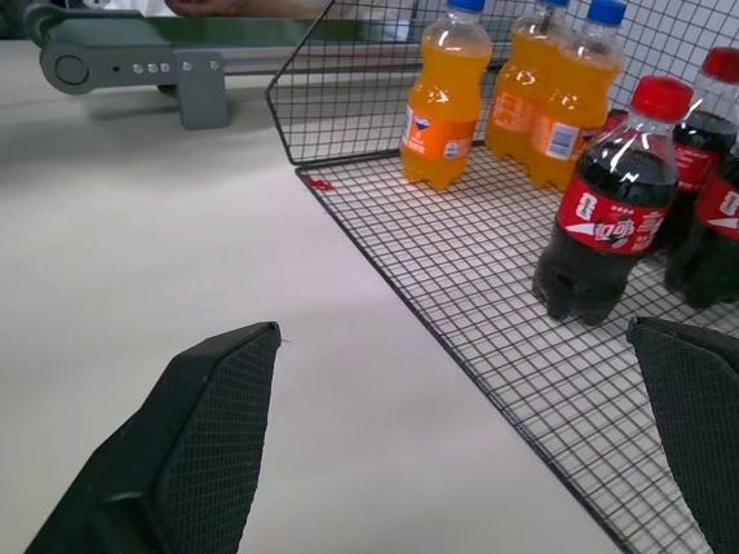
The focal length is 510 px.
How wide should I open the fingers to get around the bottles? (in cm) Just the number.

6.1

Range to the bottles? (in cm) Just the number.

29.9

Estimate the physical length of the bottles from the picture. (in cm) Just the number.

15.5

